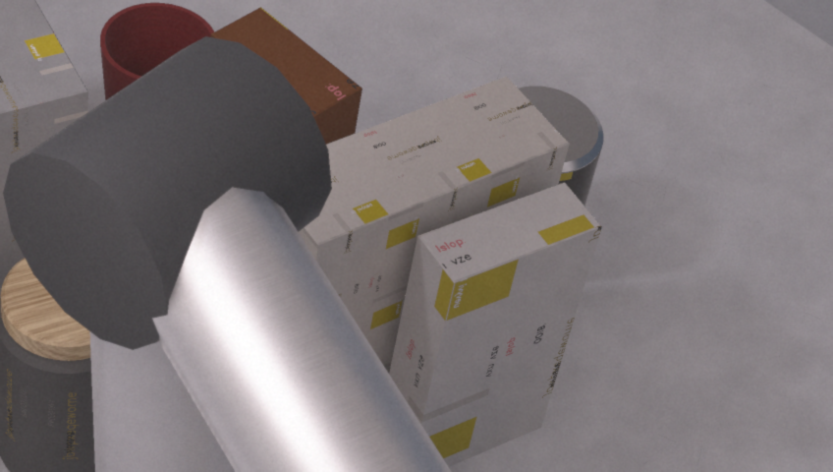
<question>Which object lies further away from the lens, the spot at pixel (44, 285) or the spot at pixel (423, 356)?</question>
<answer>The spot at pixel (423, 356).</answer>
<question>Which has the larger distance to the camera, the box located at (492, 319) or the spot at pixel (123, 122)?</question>
<answer>The box located at (492, 319).</answer>
<question>Identify the one closer to the camera: the spot at pixel (436, 440) or the spot at pixel (170, 135).</question>
<answer>The spot at pixel (170, 135).</answer>
